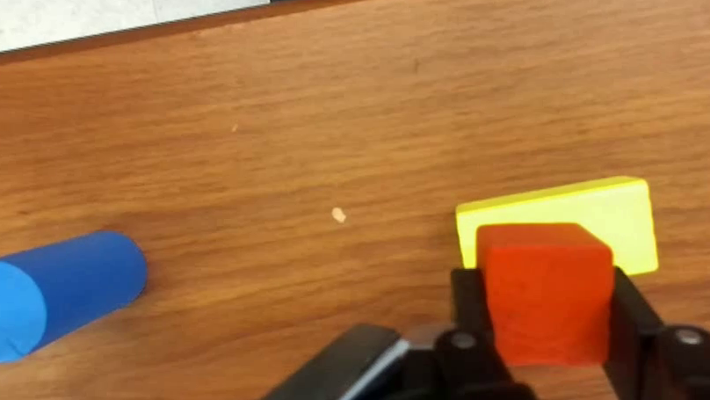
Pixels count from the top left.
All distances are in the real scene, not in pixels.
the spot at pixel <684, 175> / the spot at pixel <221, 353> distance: 17.9 centimeters
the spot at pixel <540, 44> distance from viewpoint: 21.7 centimeters
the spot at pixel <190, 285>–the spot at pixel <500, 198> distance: 11.7 centimeters
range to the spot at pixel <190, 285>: 24.4 centimeters
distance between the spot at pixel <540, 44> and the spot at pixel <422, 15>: 4.1 centimeters
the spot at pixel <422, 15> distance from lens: 22.2 centimeters
